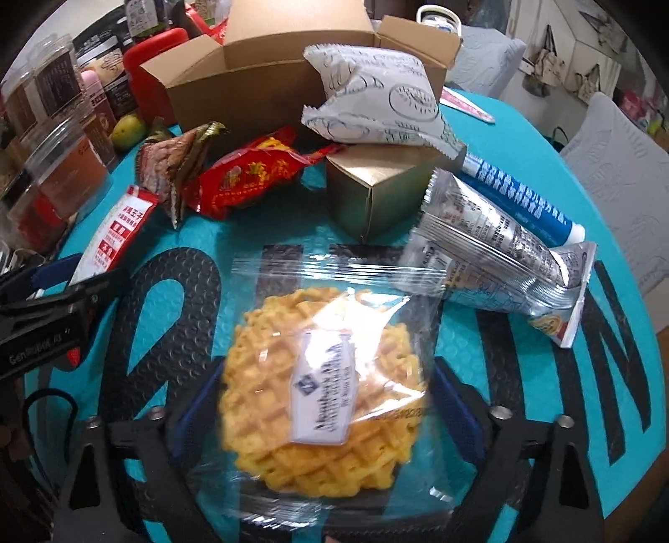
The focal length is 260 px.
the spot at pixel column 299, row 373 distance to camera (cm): 9
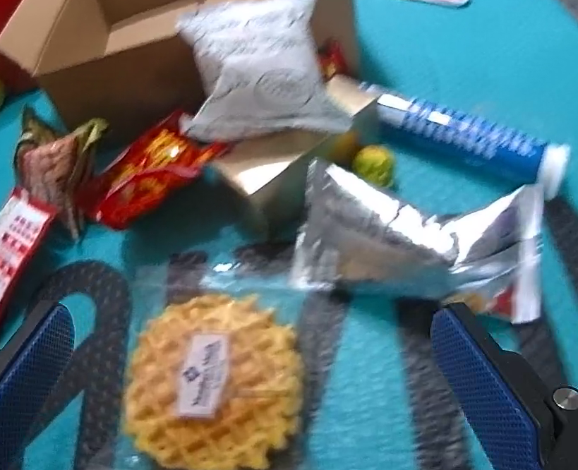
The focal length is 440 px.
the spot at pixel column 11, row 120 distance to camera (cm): 38
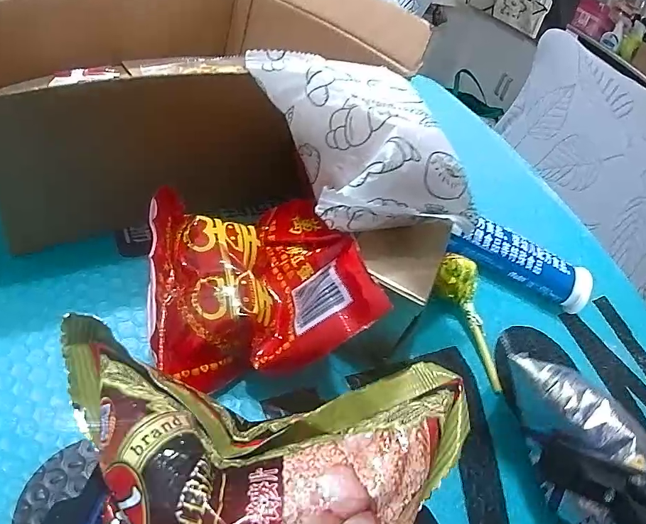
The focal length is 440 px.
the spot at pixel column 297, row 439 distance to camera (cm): 9
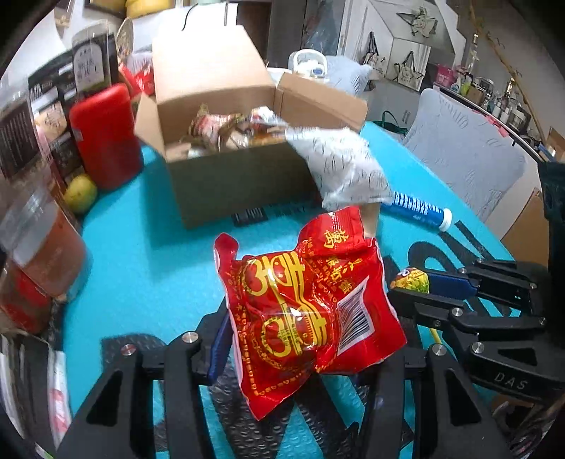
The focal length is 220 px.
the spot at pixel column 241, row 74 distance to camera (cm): 32
